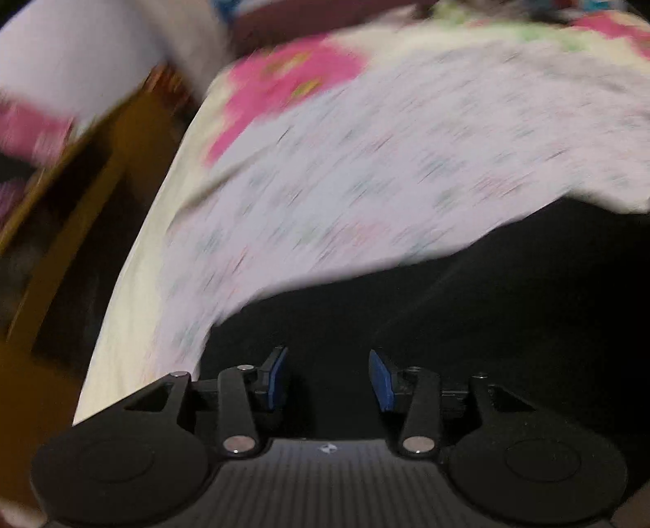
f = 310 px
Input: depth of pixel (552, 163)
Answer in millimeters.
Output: Approx. 216mm
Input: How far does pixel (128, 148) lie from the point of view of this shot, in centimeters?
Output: Approx. 73.0cm
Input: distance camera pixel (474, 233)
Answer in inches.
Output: Approx. 7.8in
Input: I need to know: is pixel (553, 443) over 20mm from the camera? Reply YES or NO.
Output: YES
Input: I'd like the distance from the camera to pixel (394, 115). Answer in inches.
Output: Approx. 13.1in
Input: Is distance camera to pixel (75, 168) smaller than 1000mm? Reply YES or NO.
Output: YES
